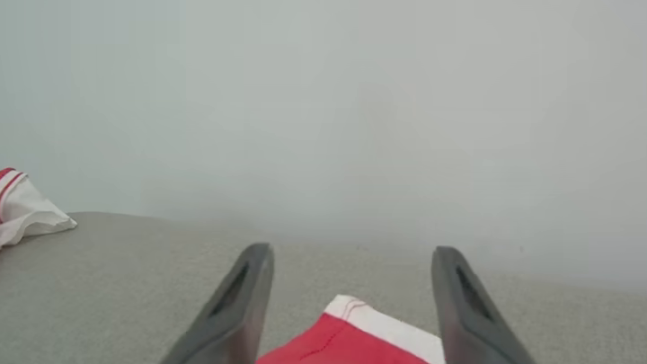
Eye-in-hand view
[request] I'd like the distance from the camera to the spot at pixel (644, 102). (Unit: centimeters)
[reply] 37.3 centimeters.
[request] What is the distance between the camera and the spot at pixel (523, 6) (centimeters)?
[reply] 38.8 centimeters.
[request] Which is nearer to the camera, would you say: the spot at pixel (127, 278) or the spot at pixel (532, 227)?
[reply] The spot at pixel (127, 278).
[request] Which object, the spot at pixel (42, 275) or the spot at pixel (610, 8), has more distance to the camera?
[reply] The spot at pixel (42, 275).
